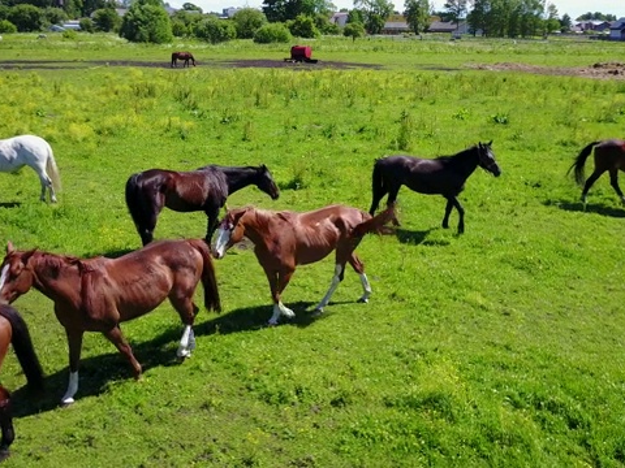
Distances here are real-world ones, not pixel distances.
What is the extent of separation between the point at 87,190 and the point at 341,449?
1058 centimetres

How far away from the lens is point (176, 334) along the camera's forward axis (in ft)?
26.8

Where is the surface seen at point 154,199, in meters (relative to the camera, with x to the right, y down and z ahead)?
(-2.72, -0.59, 9.88)

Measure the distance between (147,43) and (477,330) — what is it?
60378mm

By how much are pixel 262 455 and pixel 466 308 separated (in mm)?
4456

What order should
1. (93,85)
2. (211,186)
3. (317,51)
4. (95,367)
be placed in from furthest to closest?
(317,51) → (93,85) → (211,186) → (95,367)

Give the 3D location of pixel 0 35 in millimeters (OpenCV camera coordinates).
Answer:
(-38150, -24283, 70197)

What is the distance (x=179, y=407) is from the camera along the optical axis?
6653 mm

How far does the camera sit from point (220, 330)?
8.31 metres

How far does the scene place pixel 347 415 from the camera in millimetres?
6568

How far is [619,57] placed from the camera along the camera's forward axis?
52820mm

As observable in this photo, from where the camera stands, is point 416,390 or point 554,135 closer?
point 416,390

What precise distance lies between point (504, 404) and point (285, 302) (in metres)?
3.79

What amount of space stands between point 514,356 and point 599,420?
4.58ft

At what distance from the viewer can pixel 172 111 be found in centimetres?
2302

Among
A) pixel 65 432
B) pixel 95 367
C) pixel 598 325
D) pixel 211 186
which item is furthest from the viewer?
pixel 211 186

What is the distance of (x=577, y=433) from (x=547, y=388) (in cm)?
74

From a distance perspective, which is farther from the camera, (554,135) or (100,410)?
(554,135)

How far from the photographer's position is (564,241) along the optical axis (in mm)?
11876

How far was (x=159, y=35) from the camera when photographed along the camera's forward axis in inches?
2558

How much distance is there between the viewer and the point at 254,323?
8582 mm

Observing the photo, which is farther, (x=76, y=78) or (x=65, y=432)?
(x=76, y=78)

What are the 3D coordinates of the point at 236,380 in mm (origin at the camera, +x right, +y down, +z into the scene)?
(-950, 1825, 7164)
